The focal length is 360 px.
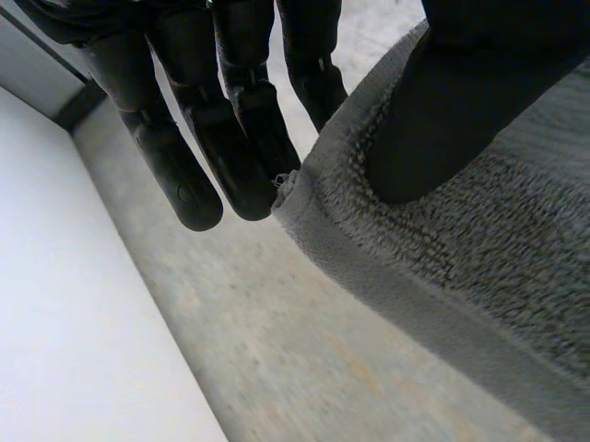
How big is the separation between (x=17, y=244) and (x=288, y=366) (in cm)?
43.3

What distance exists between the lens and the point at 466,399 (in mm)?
442

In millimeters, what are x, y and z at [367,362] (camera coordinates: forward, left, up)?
(509, -101, -196)

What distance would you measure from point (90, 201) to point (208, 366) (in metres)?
0.469

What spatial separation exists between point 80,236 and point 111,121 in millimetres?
551

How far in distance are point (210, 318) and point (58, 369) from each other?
0.268 metres

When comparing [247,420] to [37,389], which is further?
[247,420]

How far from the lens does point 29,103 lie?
3.048 ft

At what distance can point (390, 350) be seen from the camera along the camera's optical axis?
50.4 centimetres

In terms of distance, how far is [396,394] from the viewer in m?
0.477

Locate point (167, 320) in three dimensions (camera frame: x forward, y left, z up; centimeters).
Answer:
(68.3, 24.4, -18.4)

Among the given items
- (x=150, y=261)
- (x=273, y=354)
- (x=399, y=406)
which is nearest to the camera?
(x=399, y=406)

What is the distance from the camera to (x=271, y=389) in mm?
551

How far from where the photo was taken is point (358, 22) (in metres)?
0.766

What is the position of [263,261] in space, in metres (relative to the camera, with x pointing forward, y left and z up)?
(0.655, 0.059, -0.067)

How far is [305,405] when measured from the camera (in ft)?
1.706

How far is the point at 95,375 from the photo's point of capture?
0.448 m

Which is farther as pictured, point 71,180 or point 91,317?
point 71,180

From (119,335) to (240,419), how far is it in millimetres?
224

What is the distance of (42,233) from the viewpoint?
0.580 m

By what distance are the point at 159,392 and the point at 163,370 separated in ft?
0.157

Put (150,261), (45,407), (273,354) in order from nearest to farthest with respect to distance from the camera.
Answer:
1. (45,407)
2. (273,354)
3. (150,261)

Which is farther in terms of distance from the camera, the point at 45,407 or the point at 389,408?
the point at 389,408
